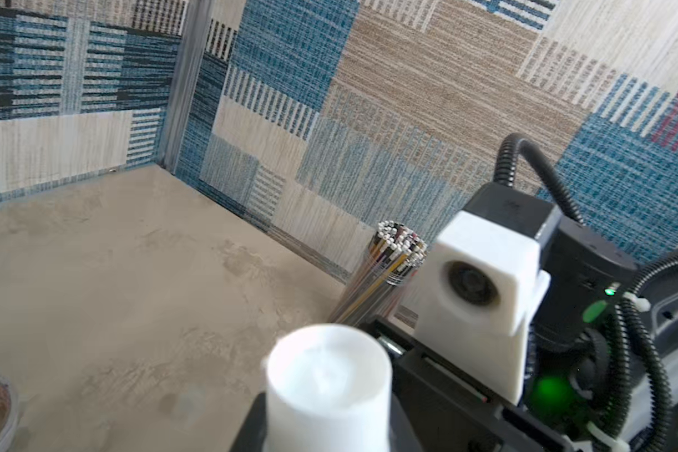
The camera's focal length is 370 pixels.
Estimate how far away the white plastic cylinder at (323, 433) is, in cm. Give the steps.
Real span ≈ 2.2 cm
Edge pixels: (267, 433), (388, 434)
Apparent span = sqrt((388 - 267)^2 + (434 - 433)^2) = 121 px
Depth = focal length * real span / apparent span = 370 * 2.2 / 121 = 6.7 cm
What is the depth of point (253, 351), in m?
0.51
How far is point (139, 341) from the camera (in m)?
0.45
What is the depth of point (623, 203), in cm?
58.2
